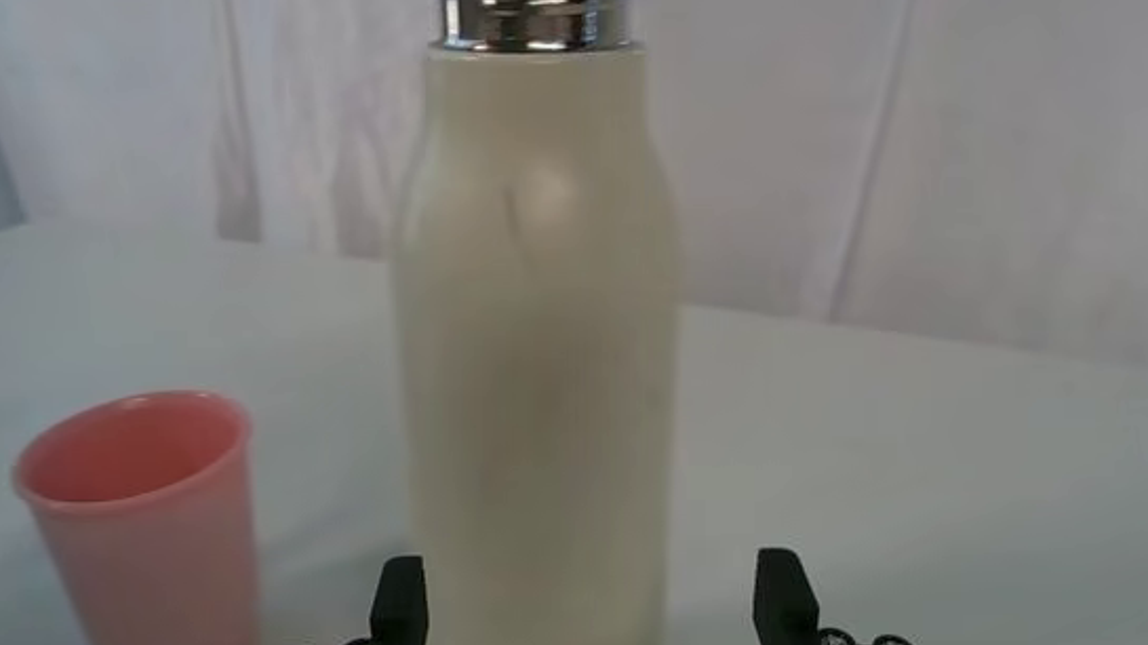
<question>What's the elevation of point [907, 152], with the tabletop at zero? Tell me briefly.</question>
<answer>It's 10.7 cm up.</answer>
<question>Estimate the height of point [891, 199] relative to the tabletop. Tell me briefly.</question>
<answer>Its height is 7.5 cm.</answer>
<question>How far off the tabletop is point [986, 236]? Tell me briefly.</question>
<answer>Its height is 5.6 cm.</answer>
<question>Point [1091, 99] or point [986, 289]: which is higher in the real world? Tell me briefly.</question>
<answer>It's point [1091, 99].</answer>
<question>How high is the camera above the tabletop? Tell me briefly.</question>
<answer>It's 21.8 cm up.</answer>
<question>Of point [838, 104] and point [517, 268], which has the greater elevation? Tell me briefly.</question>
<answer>It's point [517, 268].</answer>
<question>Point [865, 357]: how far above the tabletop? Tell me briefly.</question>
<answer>Its height is 0.0 cm.</answer>
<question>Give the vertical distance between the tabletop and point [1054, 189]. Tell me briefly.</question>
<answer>It's 9.0 cm up.</answer>
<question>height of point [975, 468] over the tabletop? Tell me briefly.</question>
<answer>Its height is 0.0 cm.</answer>
